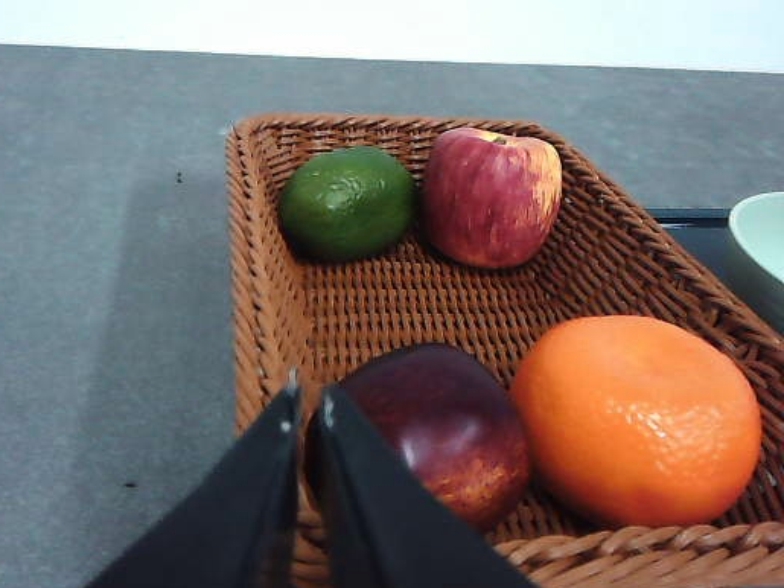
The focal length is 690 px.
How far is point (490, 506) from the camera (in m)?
0.20
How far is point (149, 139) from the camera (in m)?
0.52
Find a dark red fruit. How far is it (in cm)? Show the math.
Position in the image: (443, 428)
Edge pixels: (391, 351), (517, 501)
Size in the image = √((517 − 391)² + (501 − 351)²) = 196 px
Actual size ≈ 5.7 cm
Distance = focal length × actual size ÷ size in the image = 690 × 5.7 ÷ 196 = 20.1 cm
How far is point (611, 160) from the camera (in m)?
0.55
